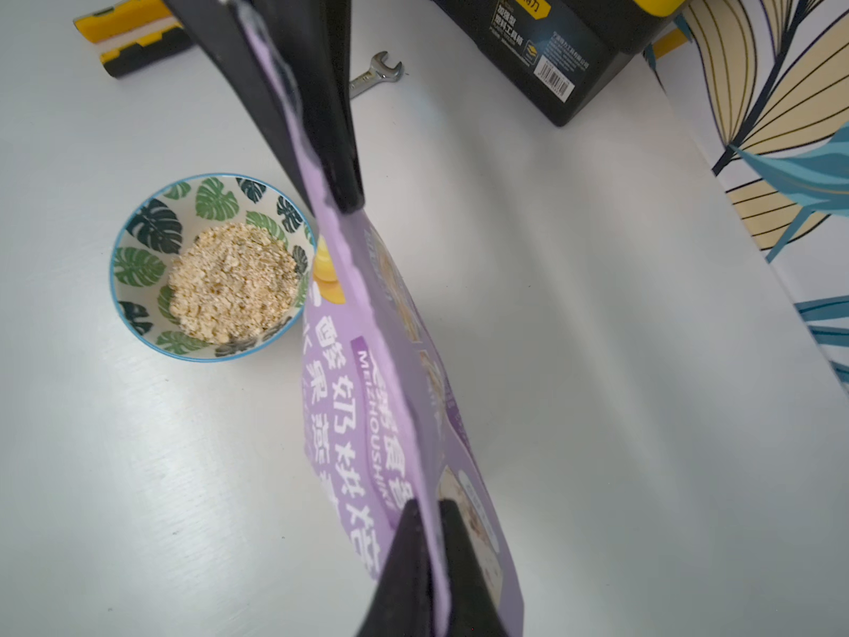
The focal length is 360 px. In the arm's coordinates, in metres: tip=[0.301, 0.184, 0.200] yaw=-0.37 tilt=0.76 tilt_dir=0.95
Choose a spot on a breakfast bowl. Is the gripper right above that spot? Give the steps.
Breakfast bowl: at (149, 218)
Spot straight below the gripper: (376, 451)
Offset right in the image ≈ -0.158 m
Offset up in the image ≈ 0.140 m
Image right, in the arm's axes = (cos(yaw), sin(yaw)) = (cos(-0.37), sin(-0.37)) = (0.932, -0.362)
Image up, in the arm's axes = (-sin(yaw), cos(yaw)) = (0.362, 0.932)
Move = offset right · image right + offset up · image up = -0.158 · (0.932, -0.362) + 0.140 · (0.362, 0.932) = (-0.097, 0.188) m
Goal = tip + move = (0.301, 0.184) + (-0.097, 0.188) = (0.204, 0.372) m
Length of the move = √((-0.097)² + 0.188²) = 0.212 m
Lined up (within 0.02 m)? 0.212 ≥ 0.02, so no
